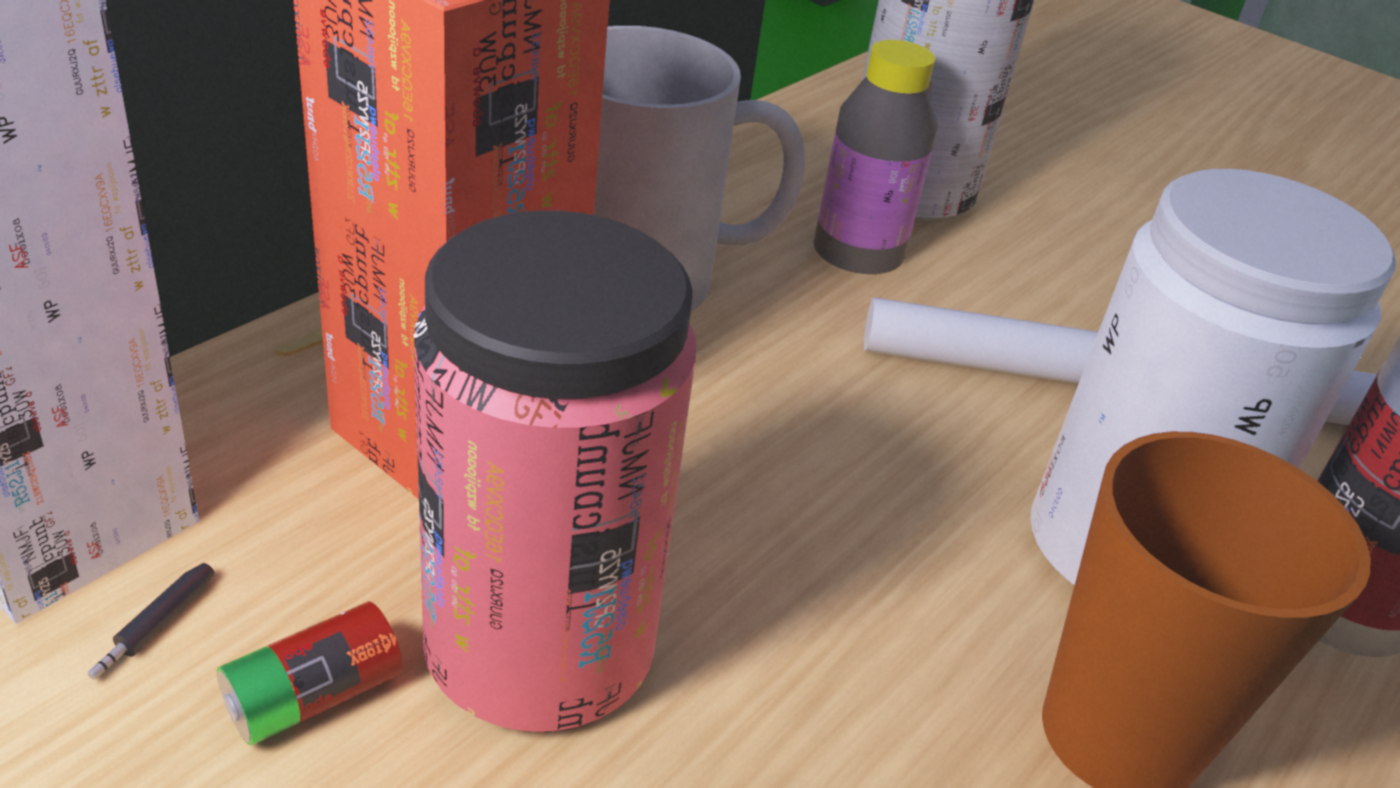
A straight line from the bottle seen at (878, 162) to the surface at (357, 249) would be 27 cm long.
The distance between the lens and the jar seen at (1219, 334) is 40 cm.
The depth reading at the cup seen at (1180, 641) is 36 cm.
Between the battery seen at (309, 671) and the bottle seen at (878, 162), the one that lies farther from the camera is the bottle.
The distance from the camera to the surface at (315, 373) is 53 cm.
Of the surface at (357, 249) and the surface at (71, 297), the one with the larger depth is the surface at (357, 249).
